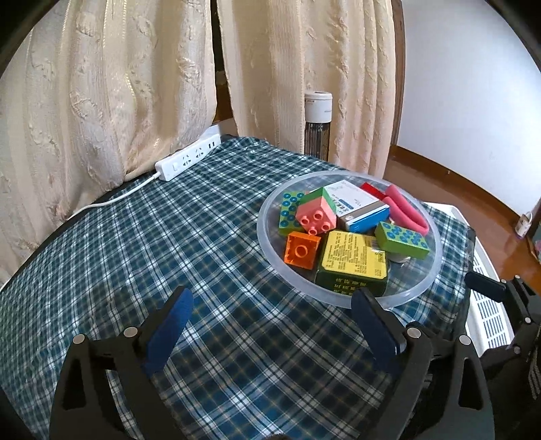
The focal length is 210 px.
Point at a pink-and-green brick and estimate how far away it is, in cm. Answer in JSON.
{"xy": [316, 213], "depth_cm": 20.1}
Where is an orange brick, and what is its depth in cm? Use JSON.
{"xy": [302, 249], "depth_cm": 21.2}
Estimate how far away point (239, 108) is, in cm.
52.9
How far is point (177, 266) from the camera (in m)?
0.232
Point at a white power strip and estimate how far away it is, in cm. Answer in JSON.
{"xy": [188, 161], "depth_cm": 43.0}
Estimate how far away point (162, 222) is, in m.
0.300
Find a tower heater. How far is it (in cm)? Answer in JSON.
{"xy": [318, 125], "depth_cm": 61.1}
